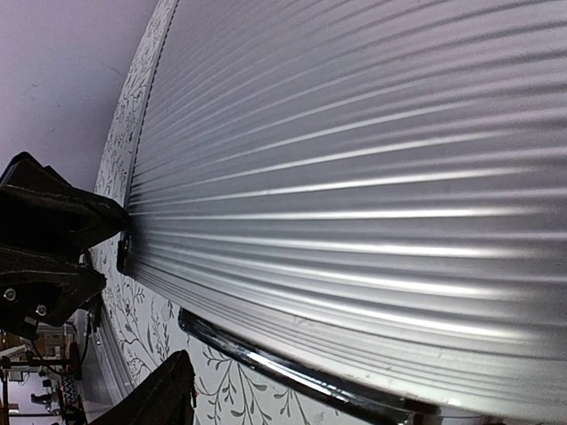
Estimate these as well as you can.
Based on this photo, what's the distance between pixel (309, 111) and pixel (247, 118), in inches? 0.8
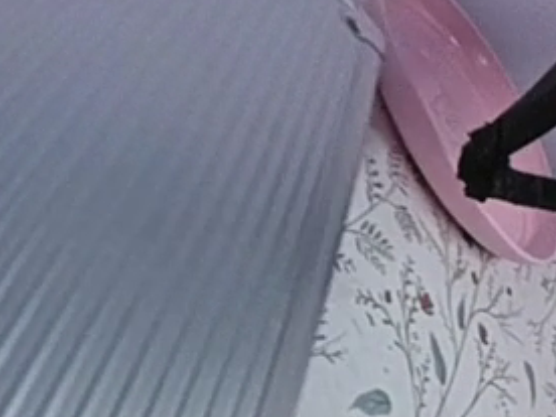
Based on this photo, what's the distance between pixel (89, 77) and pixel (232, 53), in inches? 1.7
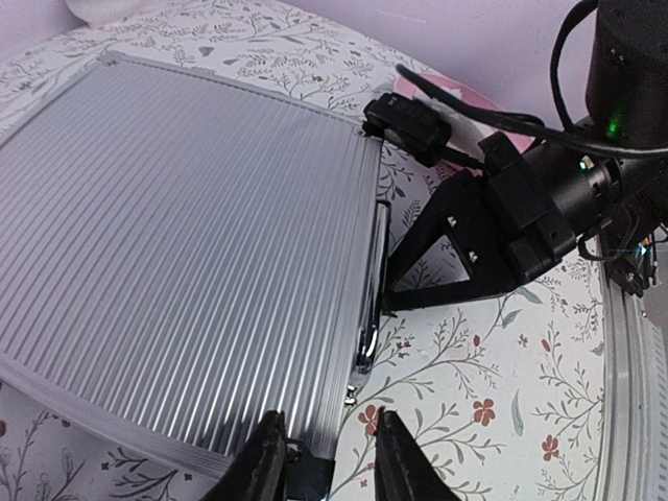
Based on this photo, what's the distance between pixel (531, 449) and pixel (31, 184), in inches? 12.0
